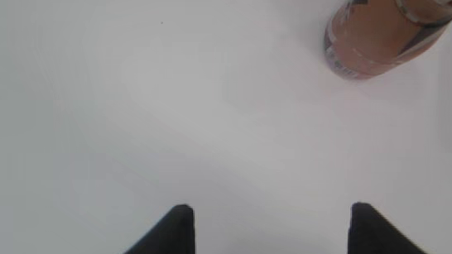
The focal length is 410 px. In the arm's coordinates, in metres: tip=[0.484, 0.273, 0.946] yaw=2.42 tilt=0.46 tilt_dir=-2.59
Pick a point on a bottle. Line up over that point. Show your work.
Bottle: at (401, 9)
Going straight down, the gripper lands at: (234, 187)
Error right in the picture ≈ 0.077 m
Error up in the picture ≈ 0.097 m
Picture right, in the arm's axes = (cos(yaw), sin(yaw)) = (cos(2.42), sin(2.42)) = (-0.751, 0.661)
Picture up, in the arm's axes = (-sin(yaw), cos(yaw)) = (-0.661, -0.751)
Move = error right × picture right + error up × picture up = 0.077 × (-0.751, 0.661) + 0.097 × (-0.661, -0.751) = (-0.122, -0.022) m
Target = tip + move = (0.484, 0.273) + (-0.122, -0.022) = (0.362, 0.251) m
Length of the move = √((-0.122)² + (-0.022)²) = 0.124 m
Lined up before the move (within 0.02 m)? 0.124 ≥ 0.02, so no
